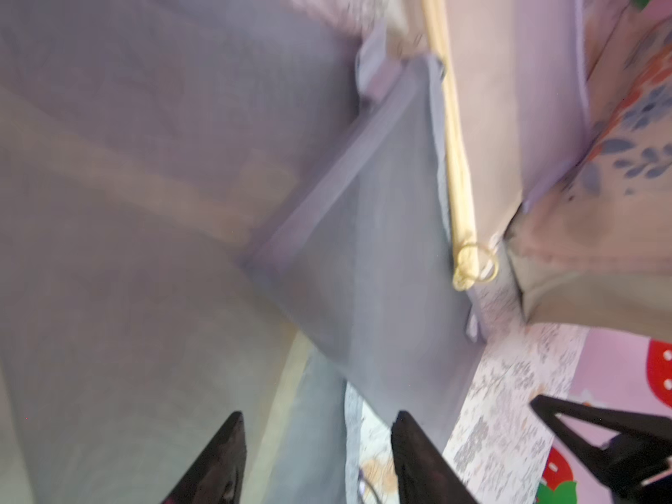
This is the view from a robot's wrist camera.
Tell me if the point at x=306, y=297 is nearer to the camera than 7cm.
Nope.

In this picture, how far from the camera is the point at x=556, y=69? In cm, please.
Approximately 25.2cm.

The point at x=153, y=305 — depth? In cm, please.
9.0cm.

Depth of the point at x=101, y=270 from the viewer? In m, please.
0.080m from the camera.

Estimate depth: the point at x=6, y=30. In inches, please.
Depth: 2.5in.

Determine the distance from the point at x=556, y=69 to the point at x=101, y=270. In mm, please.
The distance is about 342mm.

